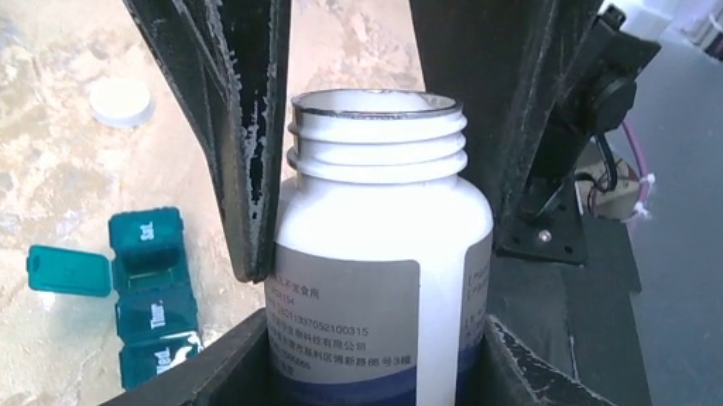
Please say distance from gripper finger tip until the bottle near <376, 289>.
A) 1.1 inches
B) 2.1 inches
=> B) 2.1 inches
